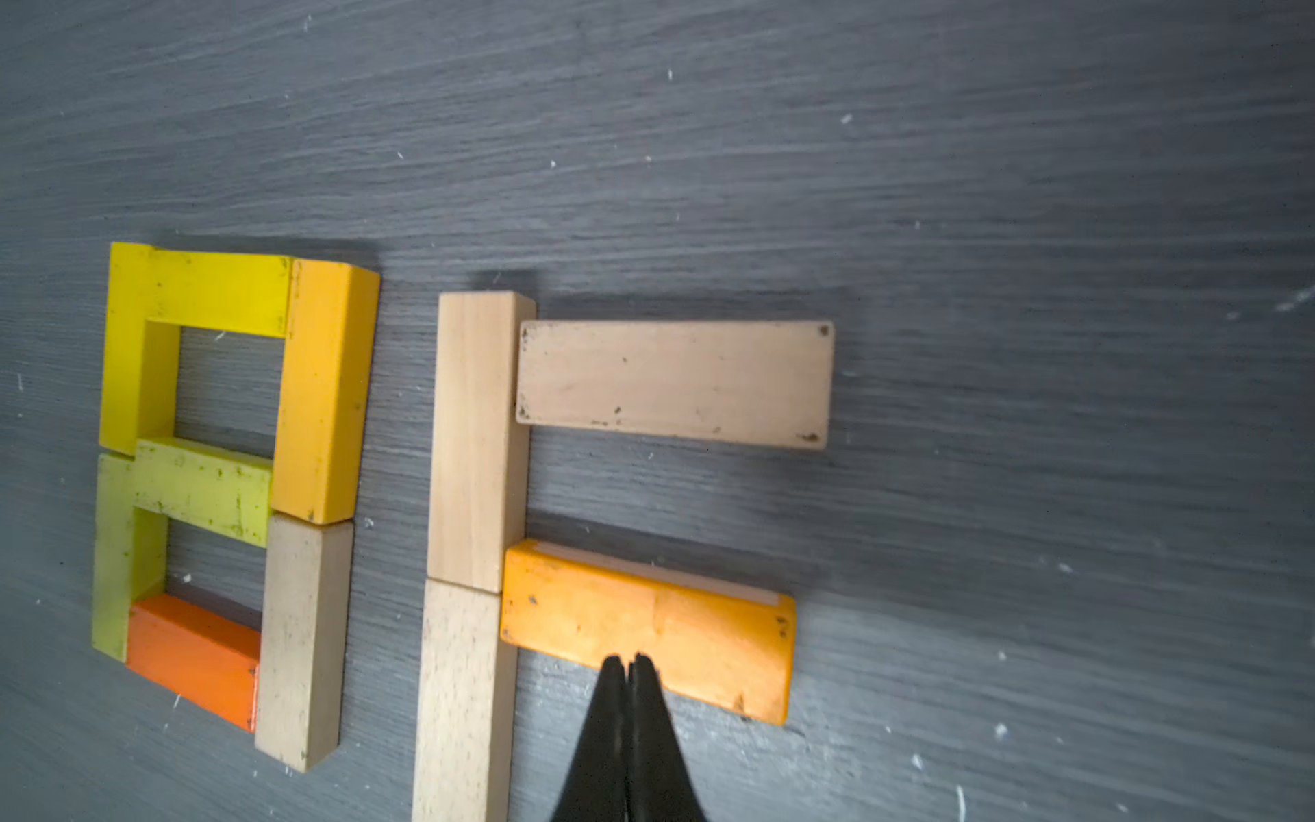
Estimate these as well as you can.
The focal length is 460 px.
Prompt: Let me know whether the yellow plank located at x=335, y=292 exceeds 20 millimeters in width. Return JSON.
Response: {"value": true}

